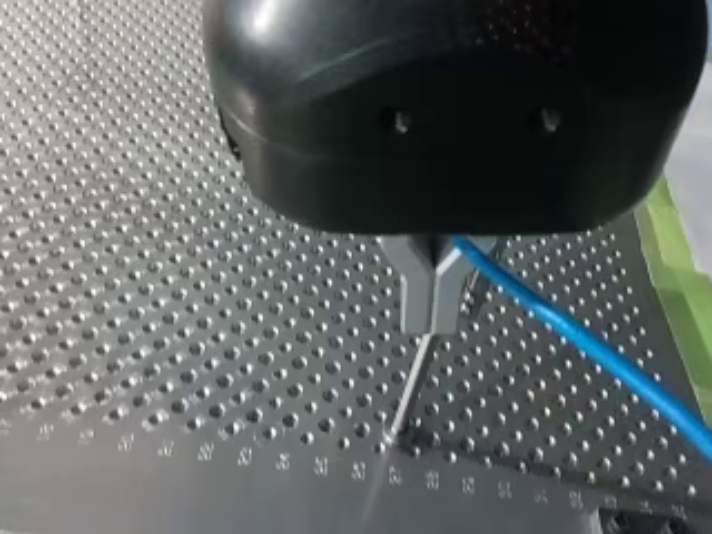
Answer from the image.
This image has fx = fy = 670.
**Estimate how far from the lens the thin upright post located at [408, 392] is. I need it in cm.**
roughly 34.4 cm

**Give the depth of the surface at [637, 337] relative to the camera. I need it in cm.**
roughly 45.8 cm

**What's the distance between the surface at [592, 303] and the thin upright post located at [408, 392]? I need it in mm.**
roughly 198 mm

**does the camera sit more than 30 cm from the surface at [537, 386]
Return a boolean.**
true

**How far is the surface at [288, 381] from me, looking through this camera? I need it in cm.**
roughly 38.9 cm

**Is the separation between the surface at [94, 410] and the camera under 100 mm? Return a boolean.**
false

